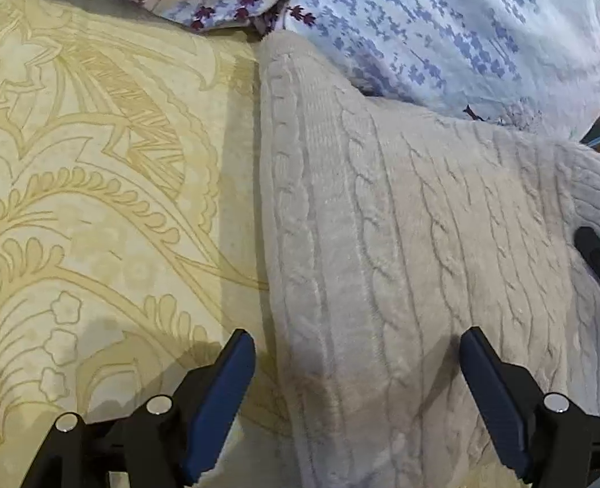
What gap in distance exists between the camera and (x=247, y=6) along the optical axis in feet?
0.581

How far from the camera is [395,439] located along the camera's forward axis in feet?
0.341

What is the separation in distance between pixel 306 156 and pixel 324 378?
0.276 feet

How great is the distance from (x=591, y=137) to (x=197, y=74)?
175.8 centimetres

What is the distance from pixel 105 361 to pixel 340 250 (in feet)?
0.301

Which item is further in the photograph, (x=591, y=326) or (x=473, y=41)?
(x=473, y=41)

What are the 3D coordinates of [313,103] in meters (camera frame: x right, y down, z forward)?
(0.004, -0.062, 0.147)

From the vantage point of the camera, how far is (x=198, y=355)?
0.121 meters

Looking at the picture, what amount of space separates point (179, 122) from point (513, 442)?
0.573ft

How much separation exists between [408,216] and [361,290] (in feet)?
0.128

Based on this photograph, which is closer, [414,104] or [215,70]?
[215,70]

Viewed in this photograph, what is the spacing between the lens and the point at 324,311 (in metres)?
0.115

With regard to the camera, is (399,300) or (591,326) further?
(591,326)

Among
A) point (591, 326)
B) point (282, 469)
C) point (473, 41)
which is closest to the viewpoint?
point (282, 469)

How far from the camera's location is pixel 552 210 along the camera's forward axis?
18.1 cm

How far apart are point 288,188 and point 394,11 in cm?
14.6

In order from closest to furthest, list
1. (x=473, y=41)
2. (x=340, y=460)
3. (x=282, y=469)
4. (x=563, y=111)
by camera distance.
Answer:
1. (x=340, y=460)
2. (x=282, y=469)
3. (x=473, y=41)
4. (x=563, y=111)

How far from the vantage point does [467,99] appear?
0.767ft

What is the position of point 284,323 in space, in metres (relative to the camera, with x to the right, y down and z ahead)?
(-0.006, 0.027, 0.119)

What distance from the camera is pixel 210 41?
0.598 ft

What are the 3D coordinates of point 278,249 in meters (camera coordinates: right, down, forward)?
(-0.008, 0.002, 0.128)

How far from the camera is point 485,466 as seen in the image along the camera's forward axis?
0.187 m

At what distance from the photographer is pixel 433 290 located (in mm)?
125
